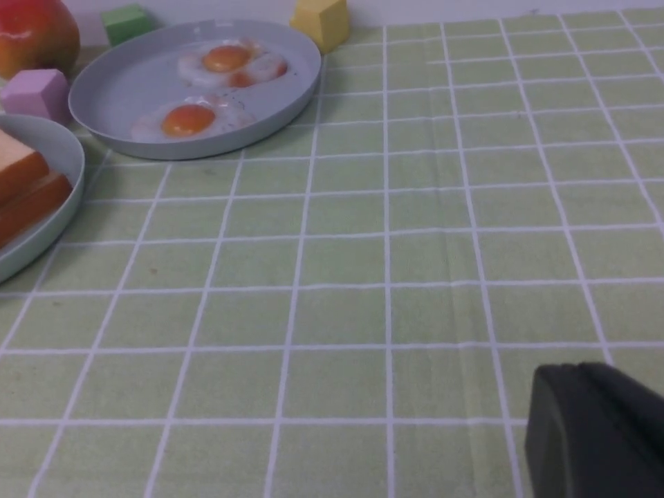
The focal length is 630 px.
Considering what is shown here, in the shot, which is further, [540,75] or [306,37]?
[306,37]

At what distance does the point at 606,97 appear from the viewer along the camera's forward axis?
432 millimetres

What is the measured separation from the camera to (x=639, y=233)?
13.09 inches

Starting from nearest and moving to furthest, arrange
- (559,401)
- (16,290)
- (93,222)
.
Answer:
(559,401), (16,290), (93,222)

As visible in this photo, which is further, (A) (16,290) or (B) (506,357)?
(A) (16,290)

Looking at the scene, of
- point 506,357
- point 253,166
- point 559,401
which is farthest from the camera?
point 253,166

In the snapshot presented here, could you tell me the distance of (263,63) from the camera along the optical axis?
0.50 meters

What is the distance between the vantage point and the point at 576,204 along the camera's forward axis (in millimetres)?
354

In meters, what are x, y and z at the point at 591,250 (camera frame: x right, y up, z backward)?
(0.134, -0.001, -0.326)

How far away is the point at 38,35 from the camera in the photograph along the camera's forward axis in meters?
0.47

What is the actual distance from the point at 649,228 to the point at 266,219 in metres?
0.21

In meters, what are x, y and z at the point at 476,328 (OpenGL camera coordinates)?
(0.068, -0.038, -0.295)

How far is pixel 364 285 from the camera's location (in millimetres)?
323

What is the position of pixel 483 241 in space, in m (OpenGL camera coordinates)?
(0.082, 0.004, -0.338)

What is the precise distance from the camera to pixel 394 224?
35.6cm

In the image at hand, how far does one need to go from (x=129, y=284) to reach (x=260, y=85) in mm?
213

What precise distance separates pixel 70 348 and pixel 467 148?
0.855 ft

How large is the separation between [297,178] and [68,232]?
14.2 cm

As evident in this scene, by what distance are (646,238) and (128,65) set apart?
405mm

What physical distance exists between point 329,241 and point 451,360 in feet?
0.34

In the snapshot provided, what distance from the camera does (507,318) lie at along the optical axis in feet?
0.98

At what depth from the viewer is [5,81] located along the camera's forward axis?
0.54 m

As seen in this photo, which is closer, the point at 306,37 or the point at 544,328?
the point at 544,328
